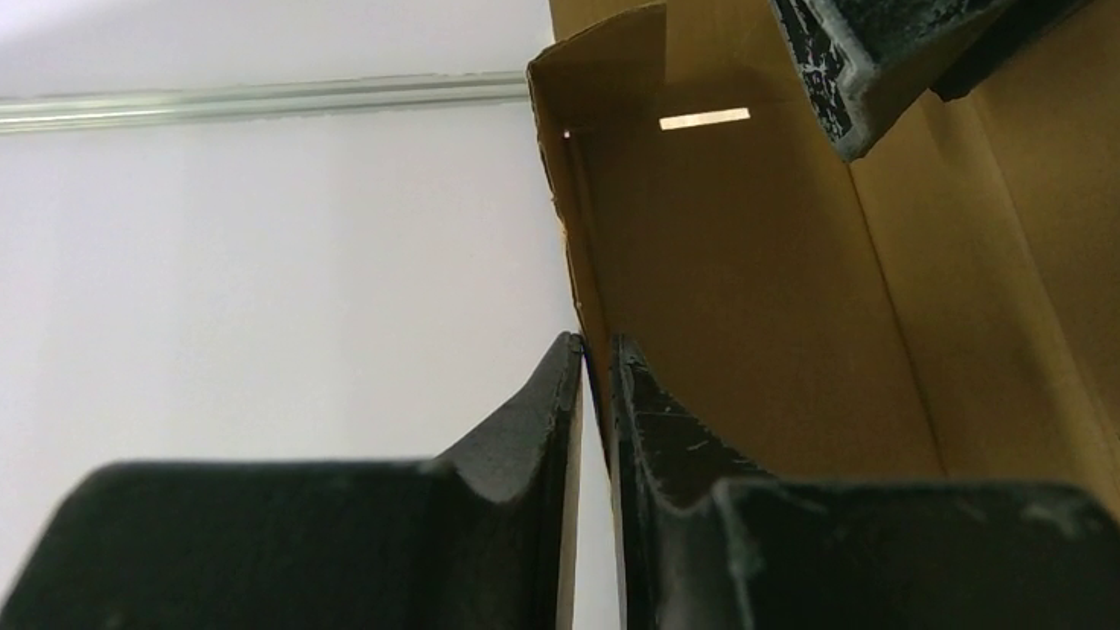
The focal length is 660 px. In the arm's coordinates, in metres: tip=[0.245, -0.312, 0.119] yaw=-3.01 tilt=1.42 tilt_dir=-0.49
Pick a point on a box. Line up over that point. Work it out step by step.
Box: at (936, 311)
Where the gripper would land: (978, 322)
Gap right in the image: about -0.013 m
Gap up in the image: about -0.001 m
Image right, in the arm's axes = (cos(yaw), sin(yaw)) = (cos(-3.01), sin(-3.01)) = (-0.991, -0.131)
Image up, in the arm's axes = (-sin(yaw), cos(yaw)) = (0.131, -0.991)
Move = gap right * image right + gap up * image up = -0.013 * (-0.991, -0.131) + (-0.001) * (0.131, -0.991) = (0.013, 0.003) m
Goal = tip + move = (0.245, -0.312) + (0.013, 0.003) = (0.258, -0.309) m
Distance to move = sqrt(0.013^2 + 0.003^2) = 0.013 m
Lined up before moving (within 0.02 m)? 0.013 < 0.02, so yes
